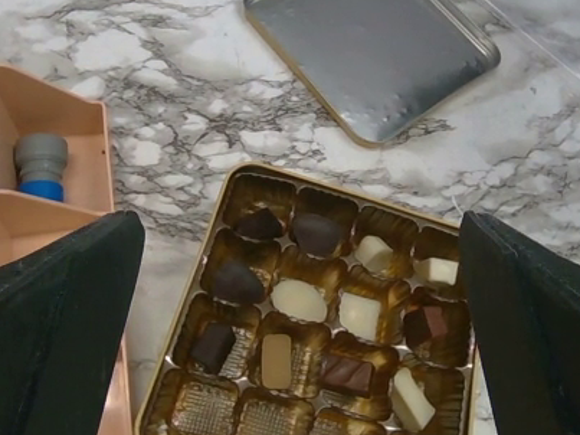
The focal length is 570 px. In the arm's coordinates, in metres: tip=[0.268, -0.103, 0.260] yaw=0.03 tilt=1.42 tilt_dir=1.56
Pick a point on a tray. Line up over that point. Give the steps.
Tray: at (225, 429)
Going straight down, the gripper lands at: (231, 374)
Gap right in the picture: about 0.000 m
Gap up in the picture: about -0.027 m
Picture right, in the arm's axes = (cos(yaw), sin(yaw)) = (cos(0.03), sin(0.03)) = (1.000, 0.030)
Picture up, in the arm's axes = (-sin(yaw), cos(yaw)) = (-0.030, 1.000)
Move = gap right * picture right + gap up * picture up = 0.000 * (1.000, 0.030) + (-0.027) * (-0.030, 1.000) = (0.001, -0.027) m
Target = tip + move = (0.268, -0.103) + (0.001, -0.027) = (0.269, -0.130) m
Distance to move = sqrt(0.001^2 + (-0.027)^2) = 0.027 m
Already lined up (within 0.02 m)? 0.027 >= 0.02, so no
